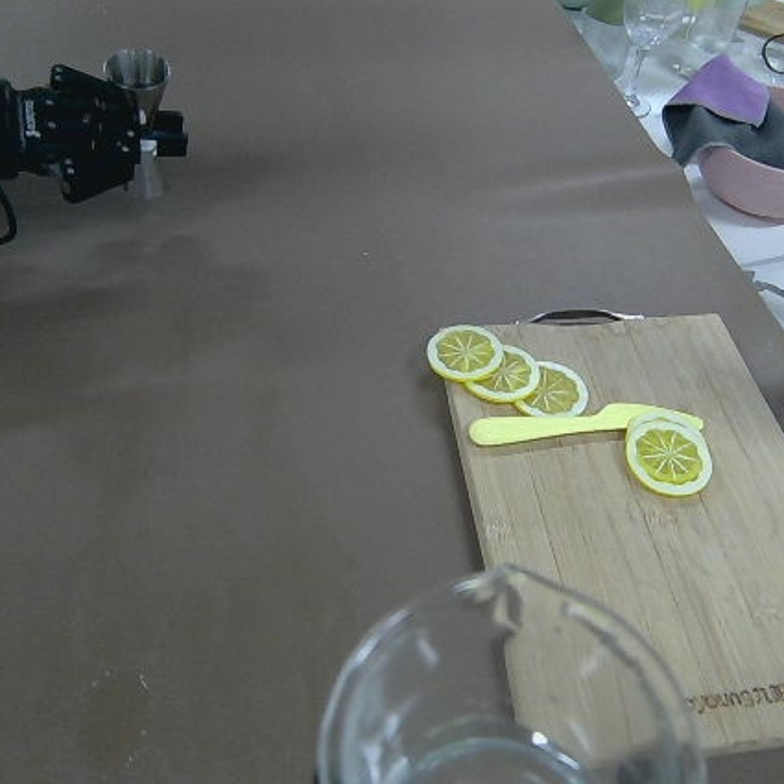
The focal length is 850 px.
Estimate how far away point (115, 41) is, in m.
0.976
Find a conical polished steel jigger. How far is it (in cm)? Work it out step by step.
Pixel: (141, 72)
Edge pixels: (121, 50), (159, 100)
Span in the image = √((159 - 121)² + (100 - 50)²) = 63 px
Physical span ≈ 5.5 cm
Distance from the camera = focal length × physical span / span in the image = 850 × 5.5 / 63 = 74.2 cm
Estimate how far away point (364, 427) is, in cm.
61.6
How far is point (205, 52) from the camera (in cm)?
97.3
